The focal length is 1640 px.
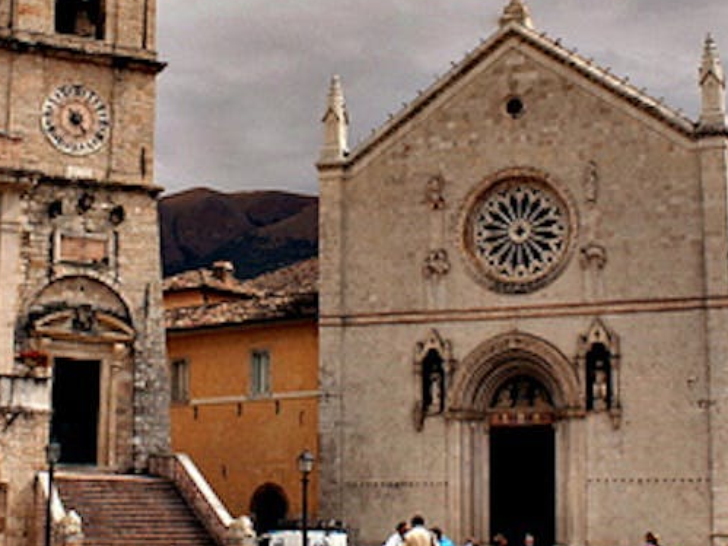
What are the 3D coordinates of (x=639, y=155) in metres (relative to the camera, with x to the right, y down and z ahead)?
(6.46, -2.77, 38.81)

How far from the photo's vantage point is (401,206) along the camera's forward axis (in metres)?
41.2

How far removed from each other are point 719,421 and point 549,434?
443cm

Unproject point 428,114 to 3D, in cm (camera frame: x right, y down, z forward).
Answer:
(162, -401, 4149)

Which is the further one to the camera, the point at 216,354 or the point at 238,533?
the point at 216,354

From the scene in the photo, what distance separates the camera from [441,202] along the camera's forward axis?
4072 centimetres

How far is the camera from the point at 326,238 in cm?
4203

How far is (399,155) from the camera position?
1638 inches

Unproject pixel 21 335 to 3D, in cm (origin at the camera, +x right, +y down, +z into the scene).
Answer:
(-784, 142, 3720)

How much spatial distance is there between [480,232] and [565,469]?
20.0 ft

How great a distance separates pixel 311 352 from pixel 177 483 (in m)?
7.25

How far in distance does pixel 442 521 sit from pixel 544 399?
379 cm

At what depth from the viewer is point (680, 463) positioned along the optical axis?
37351mm

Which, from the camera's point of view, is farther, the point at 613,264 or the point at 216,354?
the point at 216,354

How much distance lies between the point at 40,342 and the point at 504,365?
11081mm

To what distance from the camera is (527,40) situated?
4047 centimetres

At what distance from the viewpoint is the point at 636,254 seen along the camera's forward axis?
126 feet

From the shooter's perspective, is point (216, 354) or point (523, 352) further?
point (216, 354)

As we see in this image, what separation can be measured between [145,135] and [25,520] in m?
10.1

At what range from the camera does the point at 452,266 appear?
1595 inches

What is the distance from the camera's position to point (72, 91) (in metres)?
39.4
